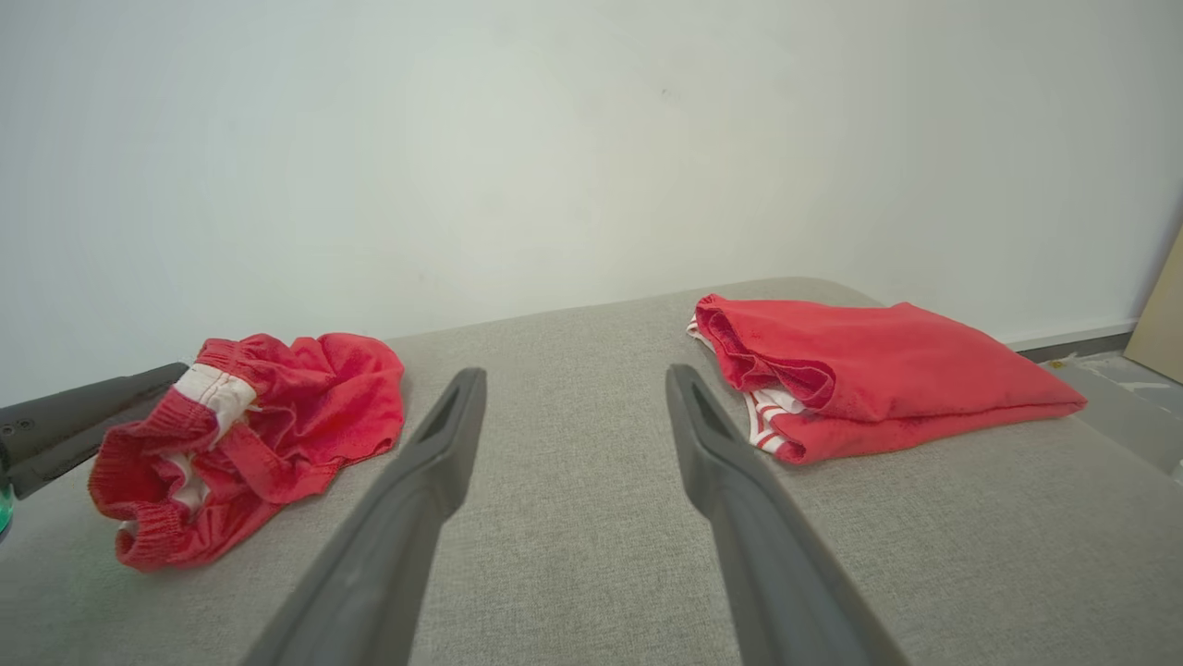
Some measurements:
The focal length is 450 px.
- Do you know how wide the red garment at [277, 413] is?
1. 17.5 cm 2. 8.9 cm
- 2.
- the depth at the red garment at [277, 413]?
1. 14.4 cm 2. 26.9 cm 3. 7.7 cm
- 2.
